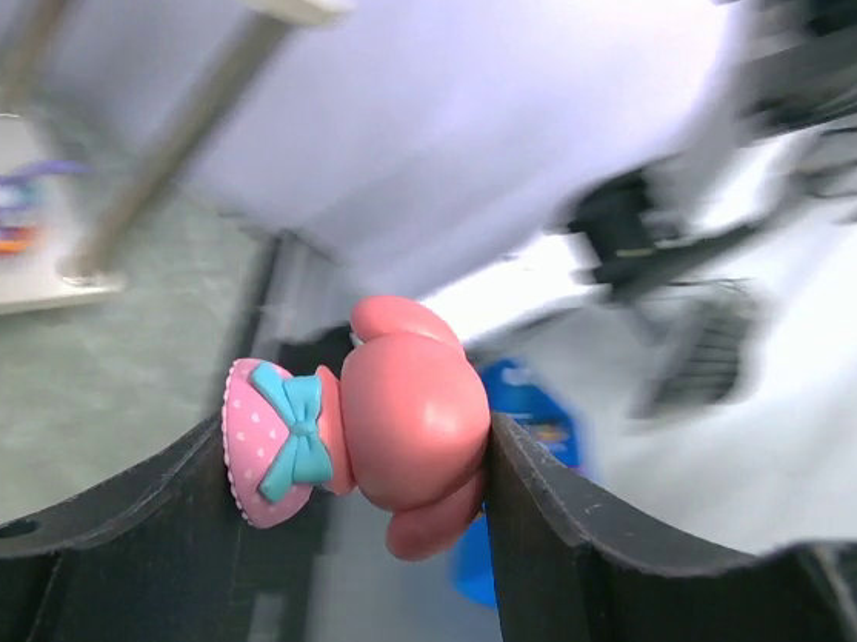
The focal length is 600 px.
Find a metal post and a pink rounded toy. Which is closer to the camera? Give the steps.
Metal post: pixel (250, 51), depth ≈ 33.1 cm
Pink rounded toy: pixel (397, 430), depth ≈ 12.2 cm
Comparison: 12.2 < 33.1
Answer: pink rounded toy
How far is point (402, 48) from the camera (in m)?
0.63
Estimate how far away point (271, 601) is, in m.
0.52
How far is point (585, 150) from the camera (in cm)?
70.7
